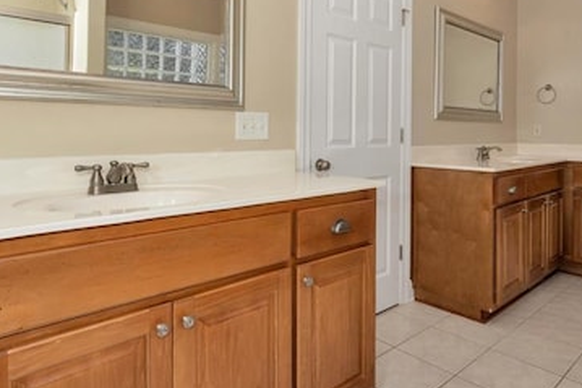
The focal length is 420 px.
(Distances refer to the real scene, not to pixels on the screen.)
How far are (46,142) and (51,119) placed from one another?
75 millimetres

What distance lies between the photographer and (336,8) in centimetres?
209

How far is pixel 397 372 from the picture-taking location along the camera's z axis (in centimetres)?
196

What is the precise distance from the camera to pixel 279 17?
187 cm

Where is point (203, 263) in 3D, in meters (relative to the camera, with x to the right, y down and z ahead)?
(-0.22, 0.17, 1.14)

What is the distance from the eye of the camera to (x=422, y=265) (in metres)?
2.67

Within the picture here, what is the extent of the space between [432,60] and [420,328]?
5.47 feet

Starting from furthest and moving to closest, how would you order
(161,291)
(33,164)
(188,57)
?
(188,57) → (33,164) → (161,291)

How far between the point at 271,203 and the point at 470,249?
160 cm

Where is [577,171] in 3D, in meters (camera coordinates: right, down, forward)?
(2.16, -0.18, 2.98)

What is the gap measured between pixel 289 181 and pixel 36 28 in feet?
3.19

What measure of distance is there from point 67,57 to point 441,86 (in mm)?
2254

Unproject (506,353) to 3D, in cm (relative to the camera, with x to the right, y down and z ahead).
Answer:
(107, 76, 208)

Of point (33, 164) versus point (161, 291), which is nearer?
point (161, 291)

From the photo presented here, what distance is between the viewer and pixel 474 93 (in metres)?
3.08

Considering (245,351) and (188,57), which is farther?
(188,57)

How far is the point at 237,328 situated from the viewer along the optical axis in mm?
1240

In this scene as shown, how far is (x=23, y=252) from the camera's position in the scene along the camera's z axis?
89cm

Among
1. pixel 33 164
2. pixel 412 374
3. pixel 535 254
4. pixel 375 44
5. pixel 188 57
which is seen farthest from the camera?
pixel 535 254

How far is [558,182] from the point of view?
2966mm

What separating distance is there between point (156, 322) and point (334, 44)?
1.60 metres

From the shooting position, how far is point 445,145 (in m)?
2.85

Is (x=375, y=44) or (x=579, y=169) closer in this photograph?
(x=375, y=44)
